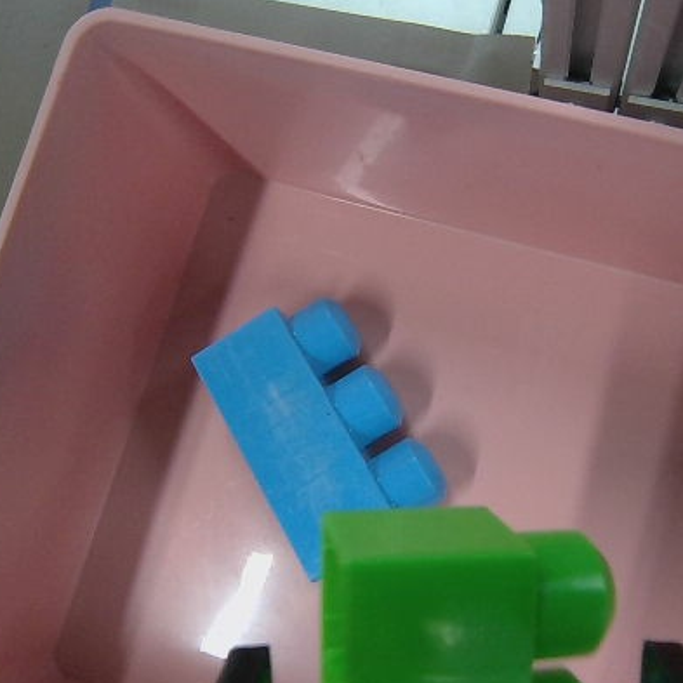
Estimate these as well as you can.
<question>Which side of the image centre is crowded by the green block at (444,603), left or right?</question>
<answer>right</answer>
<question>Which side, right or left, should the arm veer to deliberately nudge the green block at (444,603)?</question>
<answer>right</answer>
